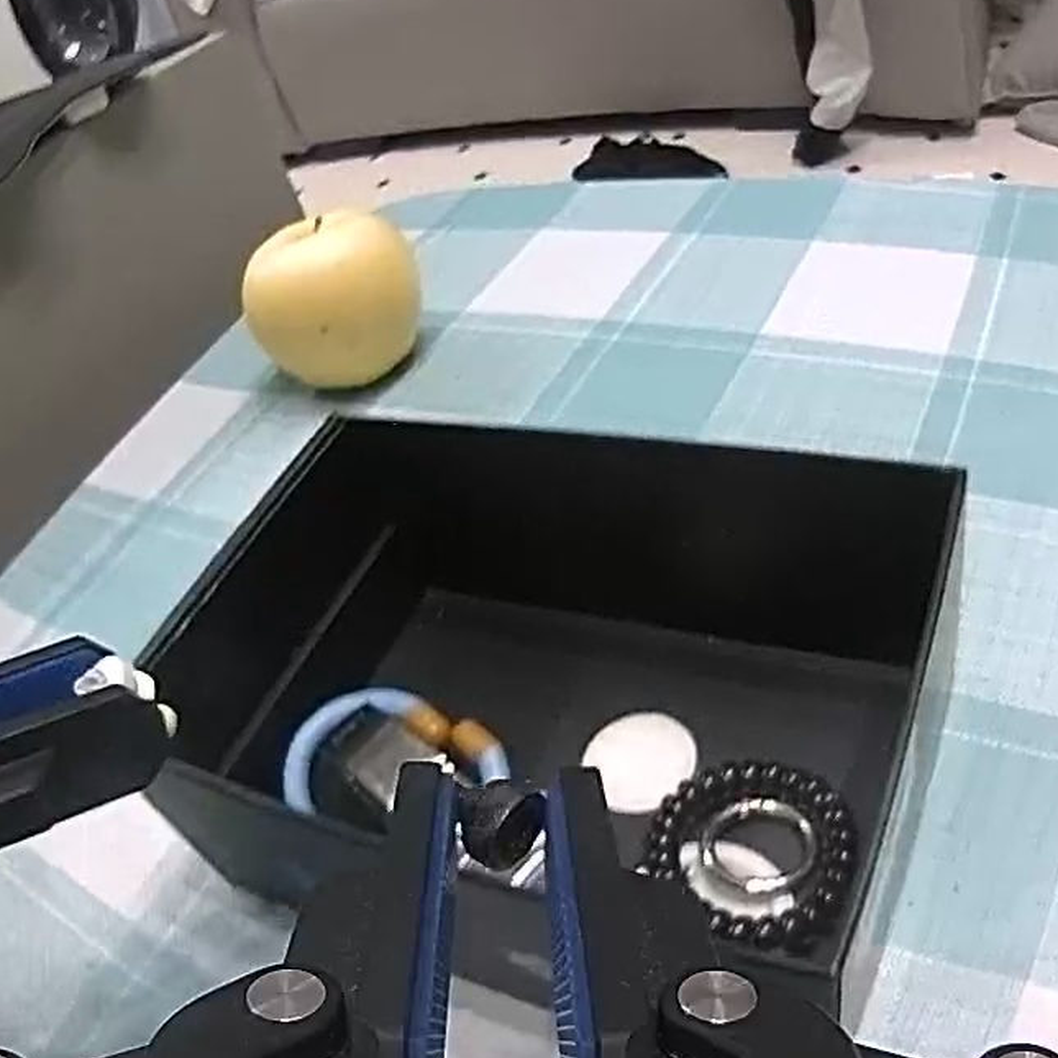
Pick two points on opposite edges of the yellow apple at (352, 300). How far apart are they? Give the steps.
Real size ≈ 7.3 cm
Edges: (243, 300), (420, 300)
Size in the image = 420 - 243 = 177 px
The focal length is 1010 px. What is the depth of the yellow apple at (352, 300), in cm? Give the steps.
Distance from the camera = focal length * real size / size in the image = 1010 * 7.3 / 177 = 41.7 cm
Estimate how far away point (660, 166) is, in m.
1.30
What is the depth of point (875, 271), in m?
0.39
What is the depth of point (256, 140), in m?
0.56
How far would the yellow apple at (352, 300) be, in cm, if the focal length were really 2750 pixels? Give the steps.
Distance from the camera = focal length * real size / size in the image = 2750 * 7.3 / 177 = 113.4 cm
